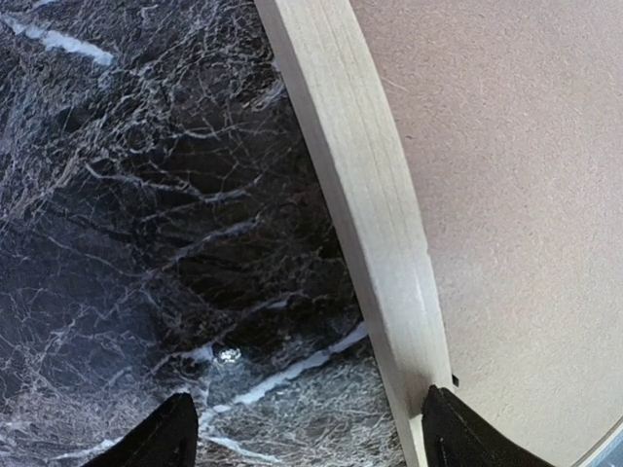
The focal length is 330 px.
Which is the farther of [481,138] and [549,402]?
[549,402]

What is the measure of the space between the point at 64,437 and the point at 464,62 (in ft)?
0.73

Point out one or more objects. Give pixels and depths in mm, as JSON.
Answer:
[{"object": "board", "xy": [506, 175], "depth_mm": 109}]

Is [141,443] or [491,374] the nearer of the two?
[141,443]

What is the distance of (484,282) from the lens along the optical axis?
0.12 metres

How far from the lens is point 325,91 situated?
71mm

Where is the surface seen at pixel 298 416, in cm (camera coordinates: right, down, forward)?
(-0.2, 7.2, 11.9)

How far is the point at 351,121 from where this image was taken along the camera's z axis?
0.07 meters

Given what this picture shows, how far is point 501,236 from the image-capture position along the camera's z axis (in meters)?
0.11

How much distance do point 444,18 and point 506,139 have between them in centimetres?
5.0

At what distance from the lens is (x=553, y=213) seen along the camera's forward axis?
0.12 meters

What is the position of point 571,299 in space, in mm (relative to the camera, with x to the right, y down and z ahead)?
(138, 33, 131)

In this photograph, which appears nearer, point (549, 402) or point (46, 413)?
point (46, 413)

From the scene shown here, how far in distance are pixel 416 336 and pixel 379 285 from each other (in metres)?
0.02

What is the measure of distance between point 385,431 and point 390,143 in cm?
12.3

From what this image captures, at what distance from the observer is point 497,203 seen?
4.36 inches

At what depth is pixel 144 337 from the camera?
0.10 meters

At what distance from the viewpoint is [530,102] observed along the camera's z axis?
0.10m
